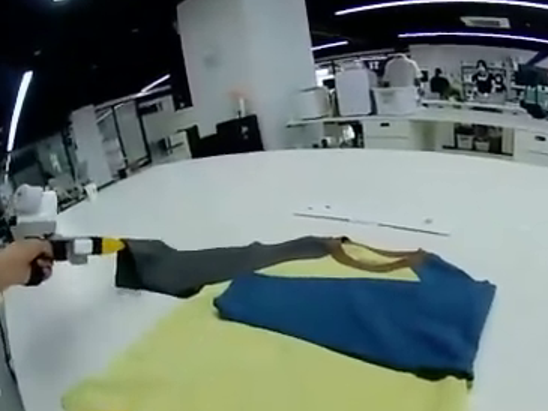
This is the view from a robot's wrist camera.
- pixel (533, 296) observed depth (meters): 0.3
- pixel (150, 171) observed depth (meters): 1.8
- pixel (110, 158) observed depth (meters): 5.7
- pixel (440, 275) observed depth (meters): 0.3
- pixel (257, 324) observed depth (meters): 0.3
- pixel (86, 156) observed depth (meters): 5.3
